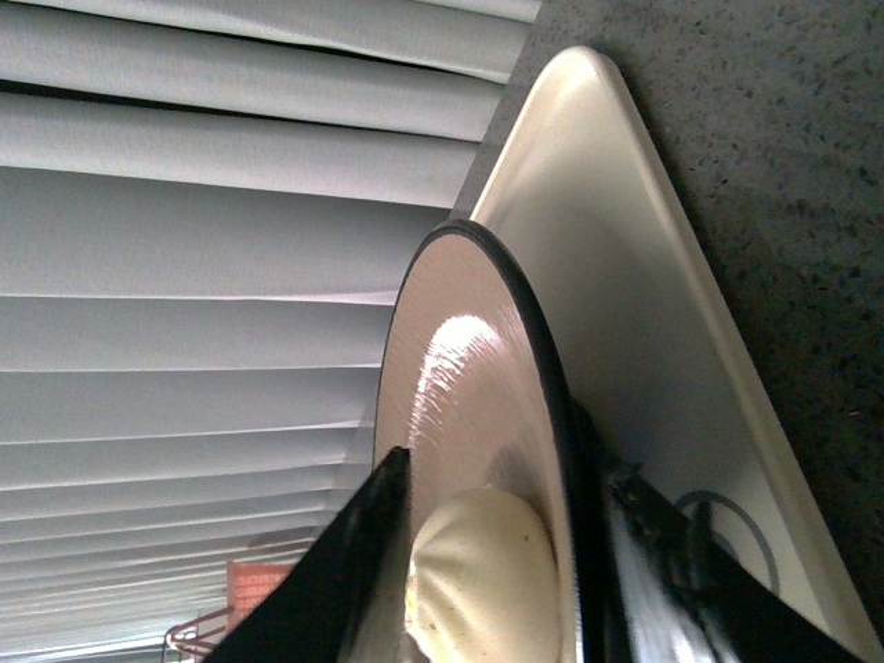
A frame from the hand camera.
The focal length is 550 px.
<question>Is the round white steamed bun at (484, 579) beyond where the jaws end up after a 4 centimetres advance along their pointing direction? Reply YES or NO.</question>
<answer>NO.</answer>
<question>How far should the fingers shift up or down, in the wrist frame, to be in line with the round white steamed bun at (484, 579)? I need it in centimeters. Round it. Digits only. Positive means down.</question>
<answer>5</answer>
